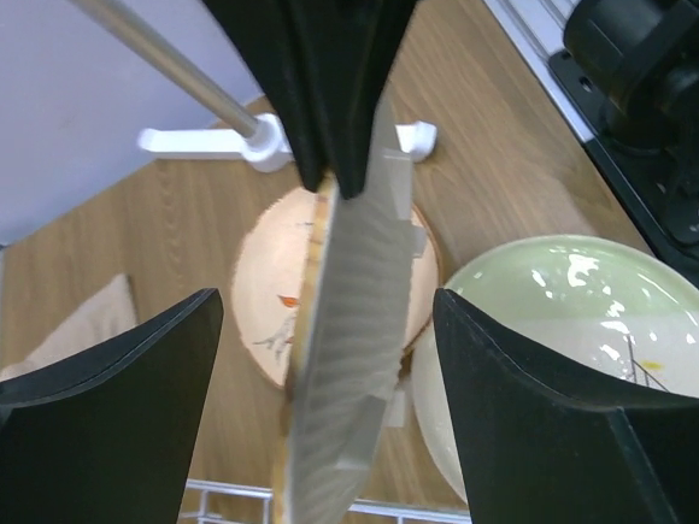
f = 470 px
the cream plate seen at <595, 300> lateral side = right
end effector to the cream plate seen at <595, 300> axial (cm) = 10.0
